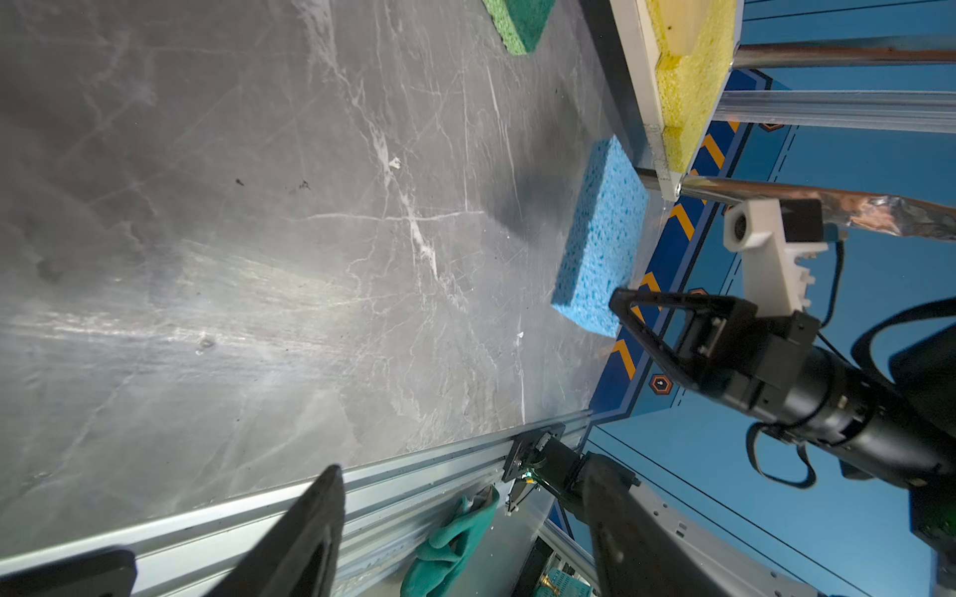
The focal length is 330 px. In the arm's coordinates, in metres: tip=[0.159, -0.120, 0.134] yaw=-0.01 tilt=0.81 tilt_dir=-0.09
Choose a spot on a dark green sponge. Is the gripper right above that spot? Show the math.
Dark green sponge: at (519, 21)
Where the gripper would land: (279, 306)
Error right in the picture ≈ 0.163 m
Error up in the picture ≈ 0.123 m
Picture right, in the arm's axes = (cos(yaw), sin(yaw)) = (cos(-0.01), sin(-0.01)) = (1.000, -0.010)
Picture up, in the arm's axes = (-sin(yaw), cos(yaw)) = (0.010, 1.000)
Move = error right · picture right + error up · picture up = 0.163 · (1.000, -0.010) + 0.123 · (0.010, 1.000) = (0.164, 0.121) m
Goal = tip + move = (0.159, -0.120) + (0.164, 0.121) = (0.323, 0.001) m
Length of the move = √(0.164² + 0.121²) = 0.204 m
Lined up (within 0.02 m)? 0.204 ≥ 0.02, so no
